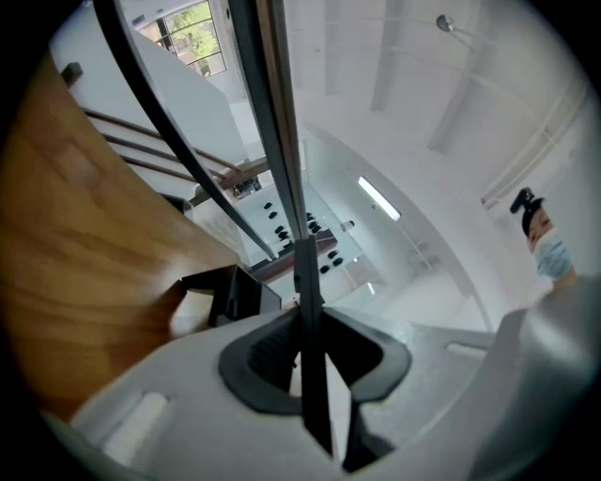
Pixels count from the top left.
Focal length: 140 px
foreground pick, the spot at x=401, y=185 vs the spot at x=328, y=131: the spot at x=401, y=185
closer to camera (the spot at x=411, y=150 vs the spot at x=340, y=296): the spot at x=411, y=150
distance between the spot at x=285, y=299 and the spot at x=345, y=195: 298 cm
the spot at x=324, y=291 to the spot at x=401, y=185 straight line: 308 cm
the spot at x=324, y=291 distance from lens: 364 cm
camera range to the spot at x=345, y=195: 363 cm
